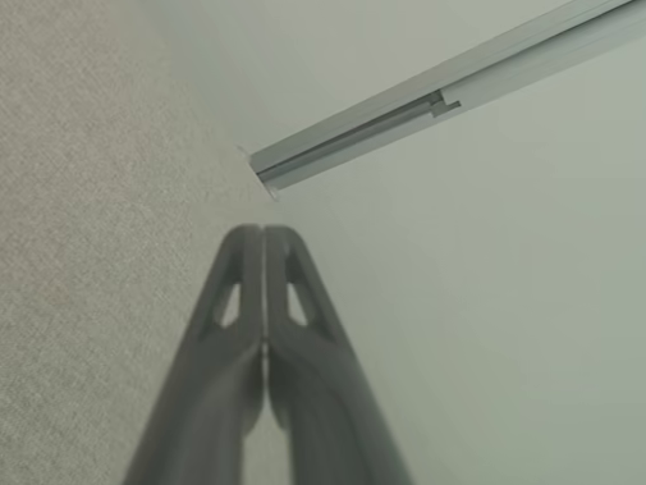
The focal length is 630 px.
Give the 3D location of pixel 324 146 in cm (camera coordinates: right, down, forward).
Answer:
(0.0, -11.6, 76.0)

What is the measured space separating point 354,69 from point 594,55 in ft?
0.836

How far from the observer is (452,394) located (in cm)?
104.3

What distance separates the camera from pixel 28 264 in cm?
21.6

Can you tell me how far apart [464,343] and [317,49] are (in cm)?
50.8

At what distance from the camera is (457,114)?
2.392 feet

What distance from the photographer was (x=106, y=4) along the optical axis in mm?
342

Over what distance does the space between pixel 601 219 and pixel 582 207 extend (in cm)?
3.1

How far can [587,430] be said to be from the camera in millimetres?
1075

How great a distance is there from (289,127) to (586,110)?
33.6cm

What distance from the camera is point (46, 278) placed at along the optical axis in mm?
221

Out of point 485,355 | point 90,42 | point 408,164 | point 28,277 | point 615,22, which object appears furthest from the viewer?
point 485,355

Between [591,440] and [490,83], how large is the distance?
0.667 metres

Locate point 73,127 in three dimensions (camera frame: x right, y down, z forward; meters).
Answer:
(-0.108, -0.049, 0.263)

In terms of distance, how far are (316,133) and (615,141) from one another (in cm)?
34.6

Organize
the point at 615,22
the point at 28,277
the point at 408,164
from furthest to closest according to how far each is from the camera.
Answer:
the point at 408,164 → the point at 615,22 → the point at 28,277

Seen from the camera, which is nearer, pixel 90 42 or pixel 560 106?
pixel 90 42

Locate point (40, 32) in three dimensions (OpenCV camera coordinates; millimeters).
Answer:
(-127, -94, 265)

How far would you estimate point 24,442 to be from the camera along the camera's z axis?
19.4cm

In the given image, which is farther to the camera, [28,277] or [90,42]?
[90,42]

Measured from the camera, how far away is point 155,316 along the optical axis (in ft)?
0.893

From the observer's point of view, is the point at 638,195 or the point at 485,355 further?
the point at 485,355

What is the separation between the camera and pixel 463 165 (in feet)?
2.553
